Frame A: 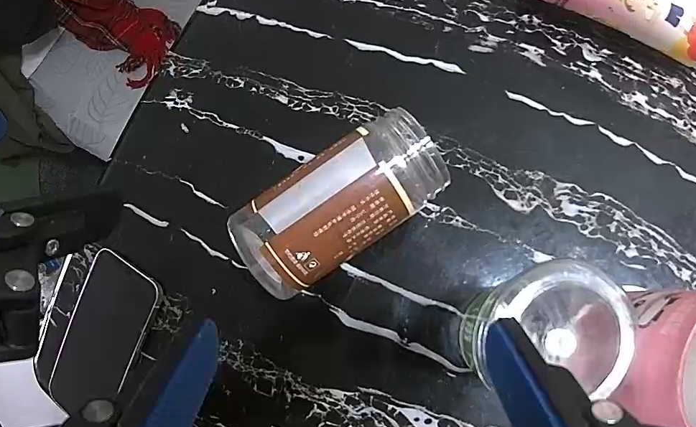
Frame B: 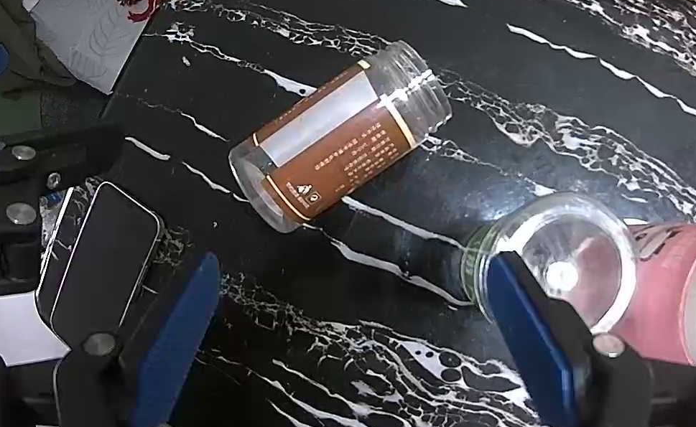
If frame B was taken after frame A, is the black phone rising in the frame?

yes

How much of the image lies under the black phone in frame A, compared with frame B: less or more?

less

